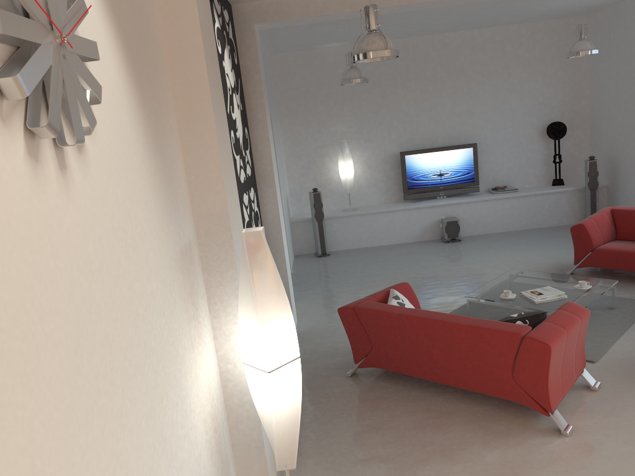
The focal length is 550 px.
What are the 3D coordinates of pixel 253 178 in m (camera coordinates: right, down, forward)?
(-0.66, -0.62, 5.67)

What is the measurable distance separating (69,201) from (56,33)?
1.56 ft

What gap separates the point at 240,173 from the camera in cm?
484

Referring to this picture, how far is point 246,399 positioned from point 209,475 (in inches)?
22.1

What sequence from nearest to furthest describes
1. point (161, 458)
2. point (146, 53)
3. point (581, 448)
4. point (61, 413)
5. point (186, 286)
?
point (61, 413)
point (161, 458)
point (146, 53)
point (186, 286)
point (581, 448)

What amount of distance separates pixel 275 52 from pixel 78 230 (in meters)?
8.32

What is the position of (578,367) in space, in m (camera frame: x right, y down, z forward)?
(2.01, 1.00, 4.24)

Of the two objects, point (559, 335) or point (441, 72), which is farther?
point (441, 72)

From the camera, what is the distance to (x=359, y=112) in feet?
32.3

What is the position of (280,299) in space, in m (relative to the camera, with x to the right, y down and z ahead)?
(-0.19, 0.32, 2.87)

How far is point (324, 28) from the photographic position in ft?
24.8

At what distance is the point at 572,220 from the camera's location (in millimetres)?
9613

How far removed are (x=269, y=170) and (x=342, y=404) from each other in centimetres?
254

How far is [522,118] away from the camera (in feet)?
32.3

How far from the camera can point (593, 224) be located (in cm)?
681

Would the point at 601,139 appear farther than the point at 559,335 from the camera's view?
Yes

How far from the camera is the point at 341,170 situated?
383 inches

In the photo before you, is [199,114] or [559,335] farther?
[559,335]

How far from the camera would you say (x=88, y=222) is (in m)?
1.75

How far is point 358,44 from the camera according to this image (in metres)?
4.34

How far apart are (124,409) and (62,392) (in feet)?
1.38

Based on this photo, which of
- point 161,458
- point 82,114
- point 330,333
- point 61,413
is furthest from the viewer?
point 330,333

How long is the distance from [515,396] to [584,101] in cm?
761
